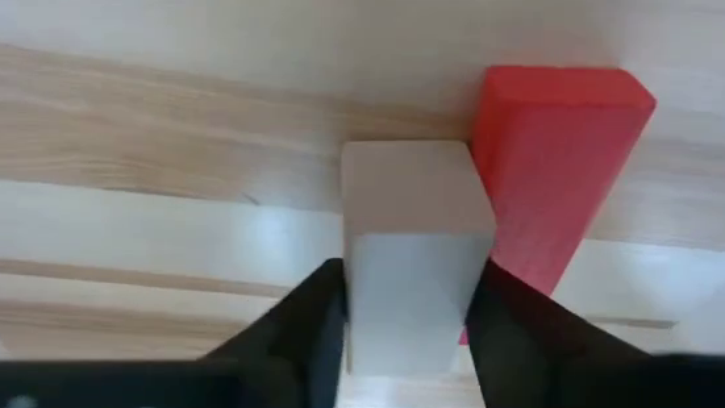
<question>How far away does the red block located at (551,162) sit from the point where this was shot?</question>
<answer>8.8cm</answer>
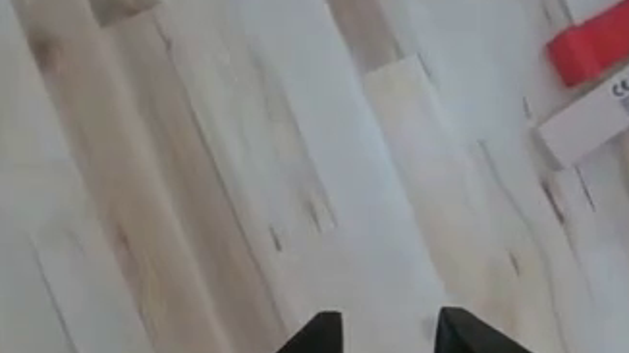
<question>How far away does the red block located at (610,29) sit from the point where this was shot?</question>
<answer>36.4cm</answer>
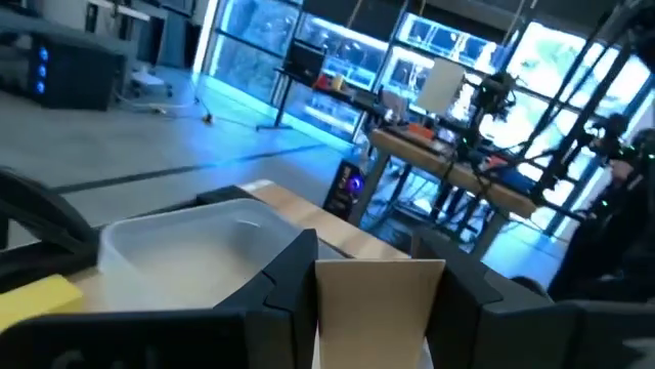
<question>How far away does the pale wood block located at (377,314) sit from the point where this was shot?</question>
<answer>8.2cm</answer>
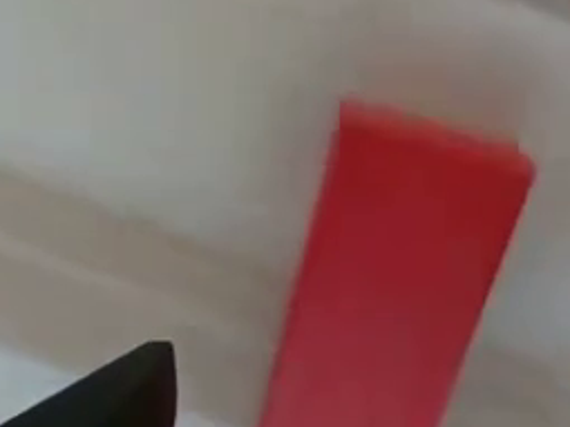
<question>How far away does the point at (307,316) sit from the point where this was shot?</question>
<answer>11.8cm</answer>
